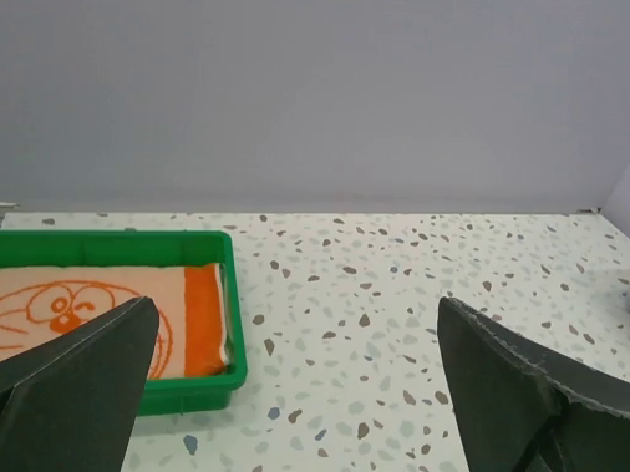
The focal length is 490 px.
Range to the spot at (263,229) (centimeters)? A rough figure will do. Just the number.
78
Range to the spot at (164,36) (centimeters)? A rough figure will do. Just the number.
66
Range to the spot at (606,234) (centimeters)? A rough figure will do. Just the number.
94
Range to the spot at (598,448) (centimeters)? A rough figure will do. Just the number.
6
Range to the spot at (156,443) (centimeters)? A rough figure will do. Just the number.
47
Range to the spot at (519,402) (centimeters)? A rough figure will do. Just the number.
9
